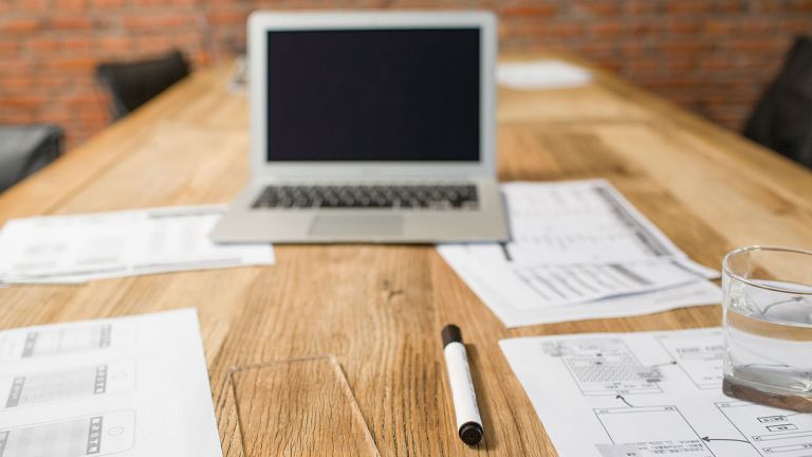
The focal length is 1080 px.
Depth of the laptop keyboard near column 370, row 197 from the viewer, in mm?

About 1318 mm

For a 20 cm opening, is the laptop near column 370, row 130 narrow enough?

No

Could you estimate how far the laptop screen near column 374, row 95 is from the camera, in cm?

About 136.1 cm

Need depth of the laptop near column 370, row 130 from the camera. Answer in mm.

About 1365 mm

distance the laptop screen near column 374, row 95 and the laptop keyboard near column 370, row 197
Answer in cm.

About 13.6 cm

